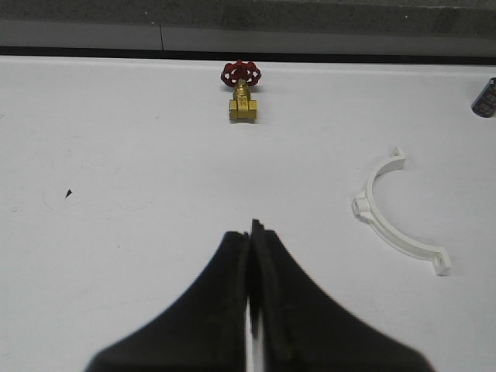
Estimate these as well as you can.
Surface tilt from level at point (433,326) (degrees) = 0
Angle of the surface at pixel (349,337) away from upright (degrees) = 41
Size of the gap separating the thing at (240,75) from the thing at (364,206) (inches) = 6.0
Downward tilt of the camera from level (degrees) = 55
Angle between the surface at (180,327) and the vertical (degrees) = 40
